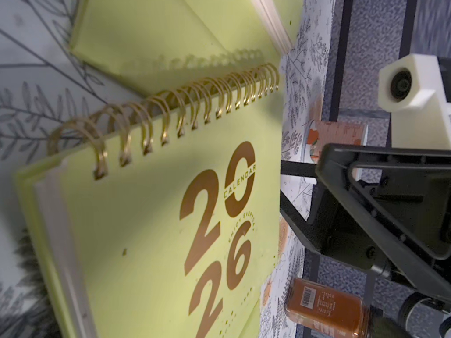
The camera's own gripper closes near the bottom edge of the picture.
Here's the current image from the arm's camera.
Question: if the hand moves 80 mm straight ahead, does it still fall short of the barcode
Yes or no?
Answer: Yes

Question: Test item: indicate whether the barcode is located left or right of the gripper.
Answer: Right

